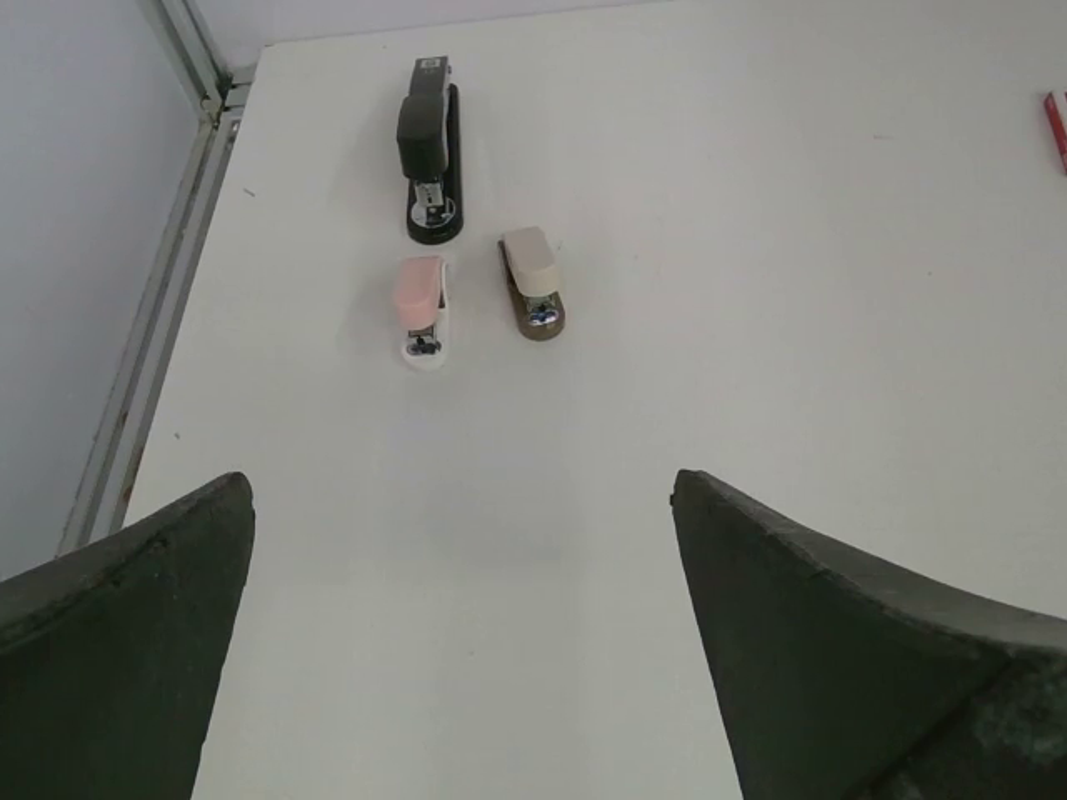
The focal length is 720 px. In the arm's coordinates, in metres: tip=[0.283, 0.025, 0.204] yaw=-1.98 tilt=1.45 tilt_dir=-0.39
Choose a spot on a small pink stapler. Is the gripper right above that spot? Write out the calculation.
Small pink stapler: at (420, 292)
Going straight down, the gripper lands at: (530, 683)
Offset right in the image ≈ -0.045 m
Offset up in the image ≈ 0.190 m
Image right, in the arm's axes = (cos(yaw), sin(yaw)) = (cos(-1.98), sin(-1.98)) = (-0.398, -0.917)
Image up, in the arm's axes = (-sin(yaw), cos(yaw)) = (0.917, -0.398)
Move = offset right * image right + offset up * image up = -0.045 * (-0.398, -0.917) + 0.190 * (0.917, -0.398) = (0.192, -0.034) m
Target = tip + move = (0.283, 0.025) + (0.192, -0.034) = (0.475, -0.009) m
Distance to move = sqrt(0.192^2 + (-0.034)^2) = 0.195 m
Lined up (within 0.02 m)? 0.195 >= 0.02, so no
